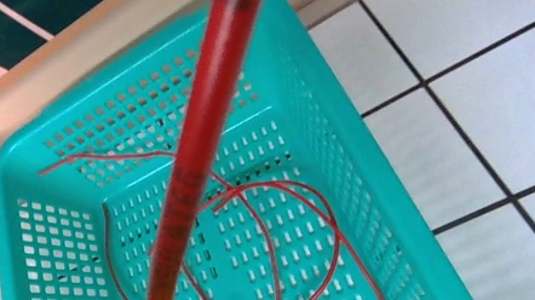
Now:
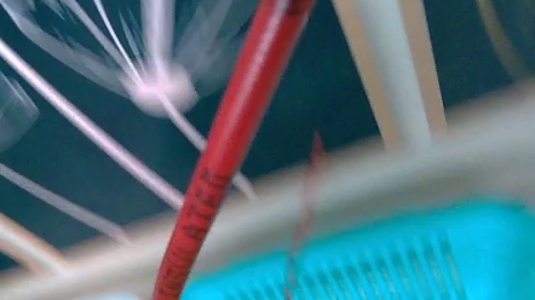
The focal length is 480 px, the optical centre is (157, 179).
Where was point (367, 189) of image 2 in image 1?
[163, 18]
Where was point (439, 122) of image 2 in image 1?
out of view
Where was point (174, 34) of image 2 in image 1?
out of view
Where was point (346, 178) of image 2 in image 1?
[141, 10]
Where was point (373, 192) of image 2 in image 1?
[169, 20]
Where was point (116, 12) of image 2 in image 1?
out of view
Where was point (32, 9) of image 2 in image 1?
out of view
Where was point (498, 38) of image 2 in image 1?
out of view
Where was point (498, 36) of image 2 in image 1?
out of view
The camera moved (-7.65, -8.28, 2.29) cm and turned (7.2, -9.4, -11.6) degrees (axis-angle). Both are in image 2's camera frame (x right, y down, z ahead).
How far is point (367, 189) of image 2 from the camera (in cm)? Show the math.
Match in image 1: (163, 18)
Lens distortion: small
With the camera's turn undone = (163, 18) rotated by (-7.2, 9.4, 11.6) degrees = (267, 92)
Shift in x = 267 - 367 = -100 px
Pixels from centre = 267 - 157 = 110 px
Depth = (focal length × move right - pixels from centre × move ahead) / shift = (480 × (-7.65) - 110 × 2.29) / (-100) = (-3672 - 251.9) / (-100) = -3923.9 / (-100) = 39.2 cm
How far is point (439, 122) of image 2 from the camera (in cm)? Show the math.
Match in image 1: out of view, so can't triangulate
Depth ≈ 34.0 cm
